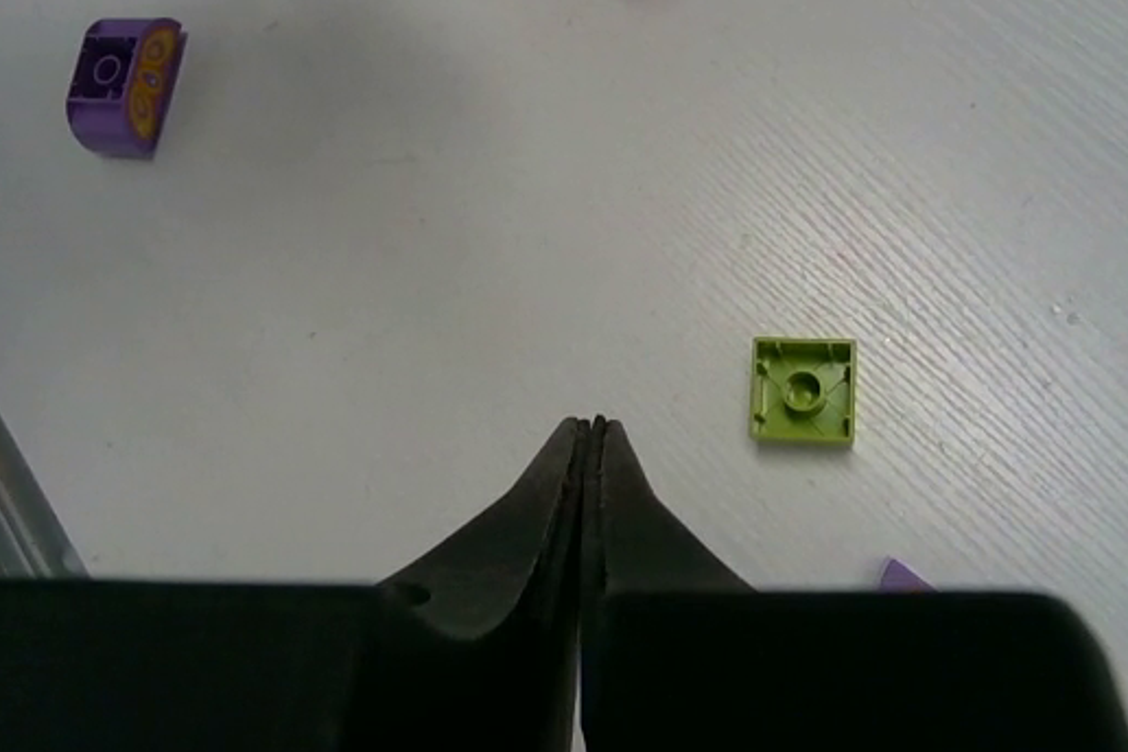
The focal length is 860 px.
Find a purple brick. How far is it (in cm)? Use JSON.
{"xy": [130, 57], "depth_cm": 37.2}
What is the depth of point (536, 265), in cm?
31.9
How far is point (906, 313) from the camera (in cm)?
28.2
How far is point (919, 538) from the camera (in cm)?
26.7
